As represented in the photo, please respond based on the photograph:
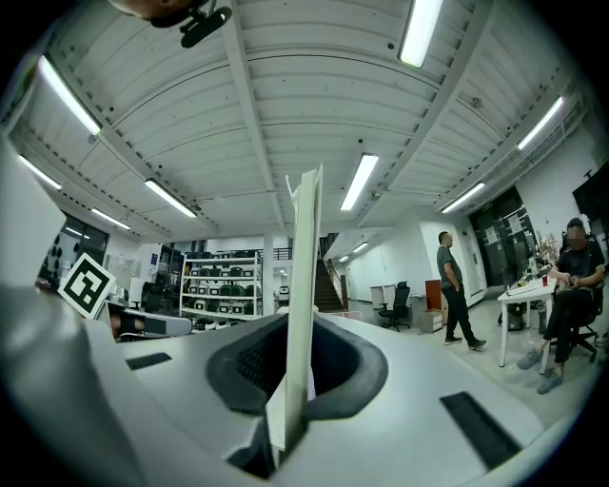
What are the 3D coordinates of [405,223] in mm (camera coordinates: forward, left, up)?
(3277, -2698, 479)

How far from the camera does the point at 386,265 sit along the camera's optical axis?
408.2 centimetres

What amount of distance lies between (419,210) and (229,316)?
501.5 centimetres

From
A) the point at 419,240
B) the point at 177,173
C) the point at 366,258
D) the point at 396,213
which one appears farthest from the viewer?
the point at 366,258

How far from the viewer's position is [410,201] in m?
2.892

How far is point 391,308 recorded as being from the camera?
352.9cm

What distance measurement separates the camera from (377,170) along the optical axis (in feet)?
6.860

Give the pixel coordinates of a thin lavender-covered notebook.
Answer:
(305, 277)

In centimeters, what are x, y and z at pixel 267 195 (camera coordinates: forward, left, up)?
(265.7, 66.6, 88.4)

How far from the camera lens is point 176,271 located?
5.660 metres

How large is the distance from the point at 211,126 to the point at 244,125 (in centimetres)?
39.4

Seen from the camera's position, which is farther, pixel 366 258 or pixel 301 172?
pixel 366 258

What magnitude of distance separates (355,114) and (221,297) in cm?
399.2

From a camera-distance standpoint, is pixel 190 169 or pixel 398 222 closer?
pixel 190 169

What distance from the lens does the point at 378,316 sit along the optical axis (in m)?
3.531

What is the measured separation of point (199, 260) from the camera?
10.227 ft

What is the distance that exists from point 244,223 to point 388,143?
3.562 meters

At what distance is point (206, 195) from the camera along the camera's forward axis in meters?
2.441
